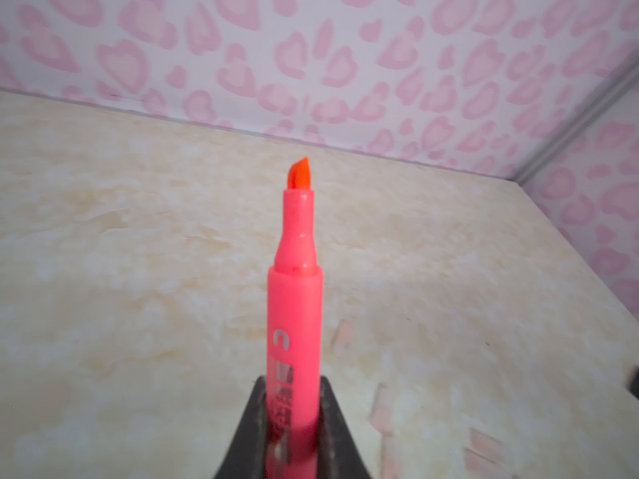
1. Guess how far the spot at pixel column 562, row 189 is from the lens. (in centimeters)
69.3 centimeters
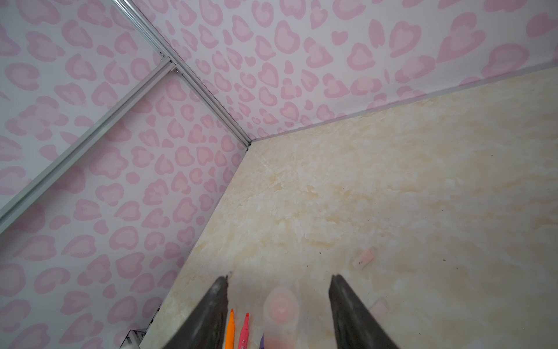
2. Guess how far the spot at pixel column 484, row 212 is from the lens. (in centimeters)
27.0 centimeters
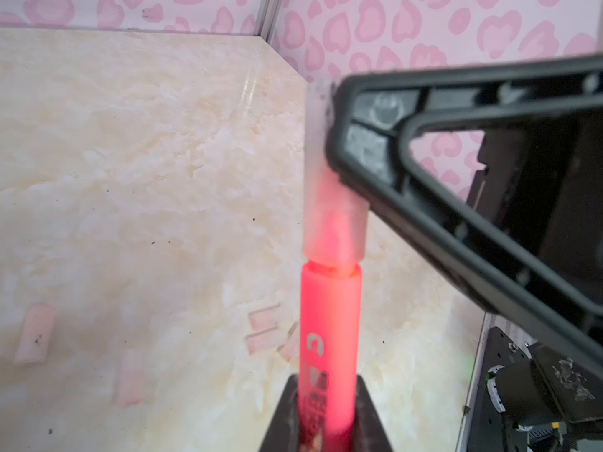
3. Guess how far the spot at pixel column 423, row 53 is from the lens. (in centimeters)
53.2 centimeters
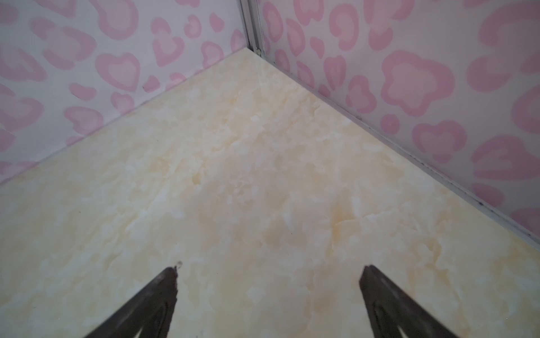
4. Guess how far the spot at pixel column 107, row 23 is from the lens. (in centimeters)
33.1 centimeters
